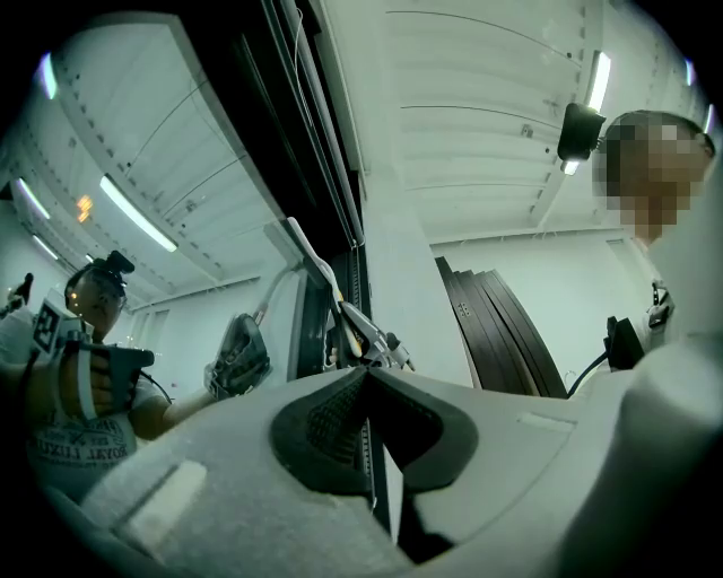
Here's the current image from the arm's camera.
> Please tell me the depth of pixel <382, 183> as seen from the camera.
87.8cm
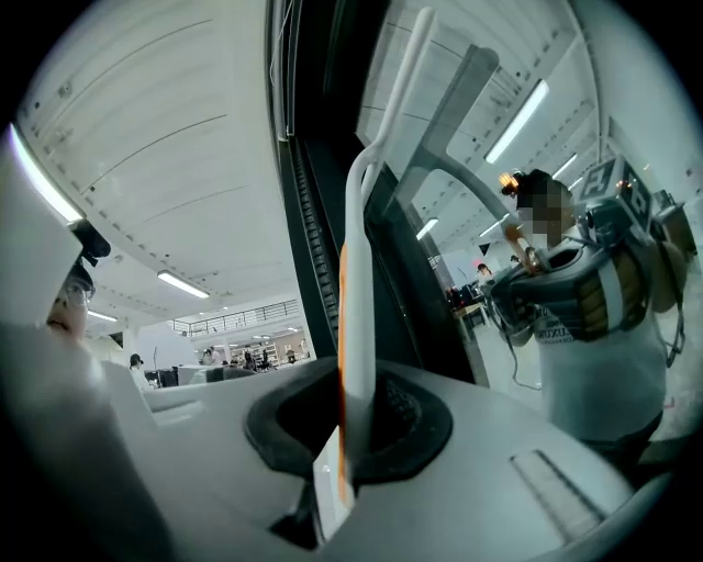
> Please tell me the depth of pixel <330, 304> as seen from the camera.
20.6cm
